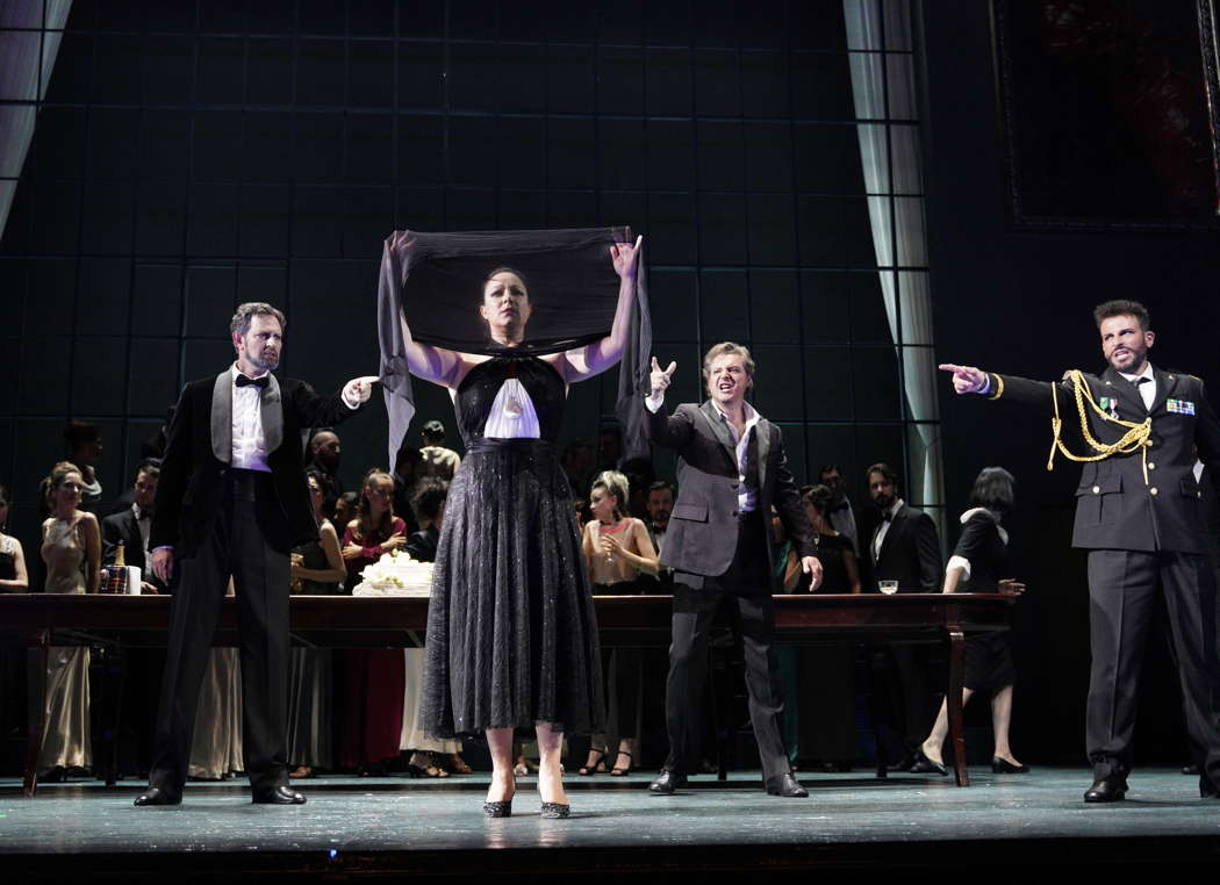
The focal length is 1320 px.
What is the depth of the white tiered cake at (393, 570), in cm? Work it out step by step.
Opposite edges: (361, 573), (433, 573)
True span ≈ 34.0 cm
Span in the image = 433 − 361 = 72 px
Distance = focal length × true span ÷ span in the image = 1320 × 34.0 ÷ 72 = 623.3 cm
